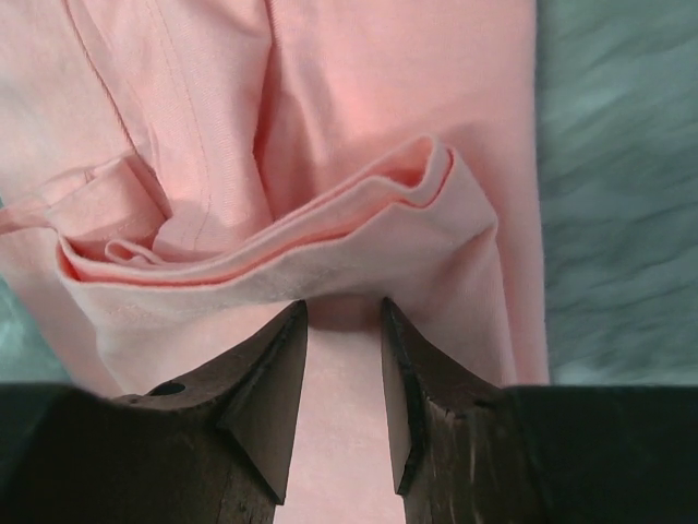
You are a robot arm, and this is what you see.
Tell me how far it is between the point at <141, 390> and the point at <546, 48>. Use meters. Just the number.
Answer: 0.202
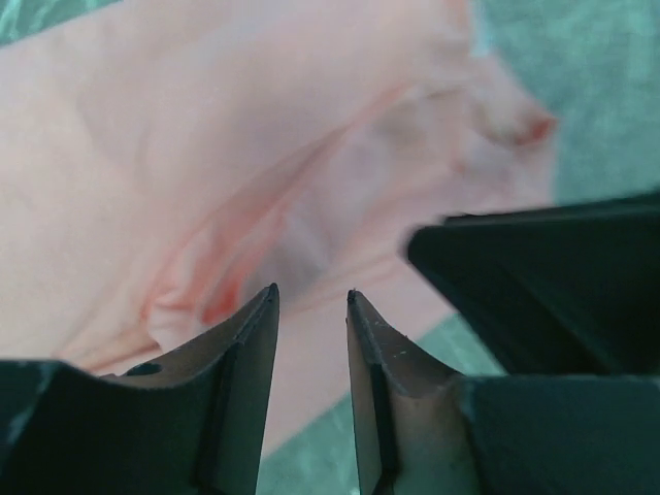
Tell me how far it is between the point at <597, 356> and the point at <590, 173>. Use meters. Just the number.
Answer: 0.258
